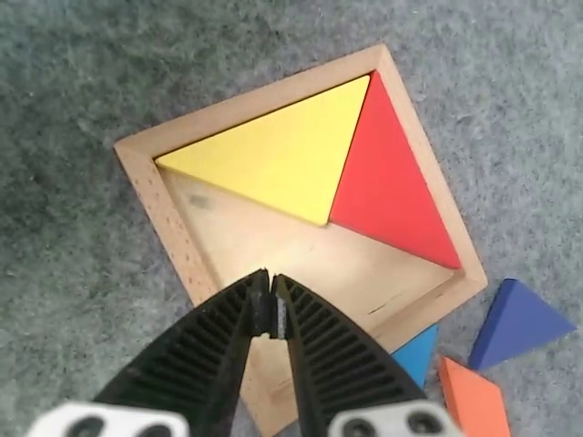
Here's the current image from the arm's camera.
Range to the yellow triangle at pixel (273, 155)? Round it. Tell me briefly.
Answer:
Looks like 16 centimetres.
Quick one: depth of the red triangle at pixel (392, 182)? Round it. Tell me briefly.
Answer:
Looks like 18 centimetres.
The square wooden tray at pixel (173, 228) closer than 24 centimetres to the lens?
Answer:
Yes
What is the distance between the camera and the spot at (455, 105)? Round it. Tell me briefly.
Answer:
20 centimetres or so.
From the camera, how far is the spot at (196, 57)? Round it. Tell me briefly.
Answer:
Around 16 centimetres.
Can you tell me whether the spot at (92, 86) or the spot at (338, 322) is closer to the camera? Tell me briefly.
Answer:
Closer: the spot at (338, 322)
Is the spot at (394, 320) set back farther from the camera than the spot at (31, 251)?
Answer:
Yes
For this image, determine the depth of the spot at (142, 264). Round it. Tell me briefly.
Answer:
15 centimetres or so.
